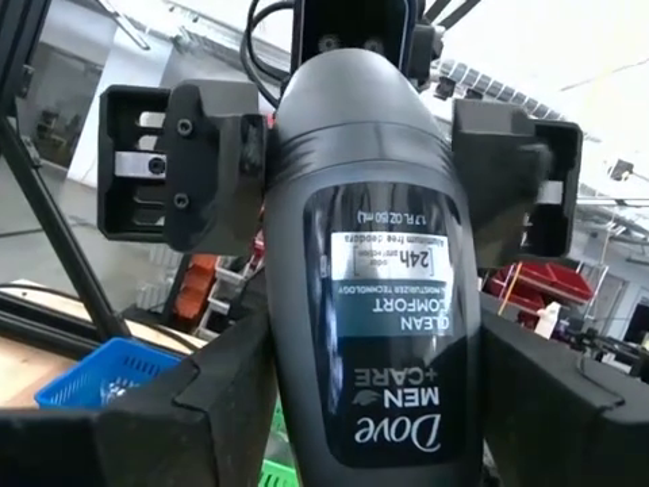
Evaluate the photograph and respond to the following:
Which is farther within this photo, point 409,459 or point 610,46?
point 610,46

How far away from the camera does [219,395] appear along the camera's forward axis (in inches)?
2.50

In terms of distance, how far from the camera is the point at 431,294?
85mm

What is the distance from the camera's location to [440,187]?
0.305 ft

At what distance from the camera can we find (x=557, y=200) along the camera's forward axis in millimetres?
169

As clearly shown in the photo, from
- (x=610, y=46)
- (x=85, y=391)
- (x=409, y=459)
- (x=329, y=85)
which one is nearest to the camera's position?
(x=409, y=459)

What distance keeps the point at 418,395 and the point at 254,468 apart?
0.111 ft

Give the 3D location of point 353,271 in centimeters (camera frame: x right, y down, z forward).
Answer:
(0.6, 0.5, 8.5)

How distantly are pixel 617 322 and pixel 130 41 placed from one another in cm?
529.6

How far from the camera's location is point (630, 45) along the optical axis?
3.16 meters

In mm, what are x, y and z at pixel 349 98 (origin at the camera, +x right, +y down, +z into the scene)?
(6, -34, 102)

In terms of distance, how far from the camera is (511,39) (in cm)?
340.9

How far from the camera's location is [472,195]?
10.6 centimetres

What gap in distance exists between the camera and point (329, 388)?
0.08m

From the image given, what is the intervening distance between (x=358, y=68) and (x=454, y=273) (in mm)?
56

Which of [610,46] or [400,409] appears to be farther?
[610,46]

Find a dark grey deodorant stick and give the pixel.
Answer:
[365,257]

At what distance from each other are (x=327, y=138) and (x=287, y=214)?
1.9cm
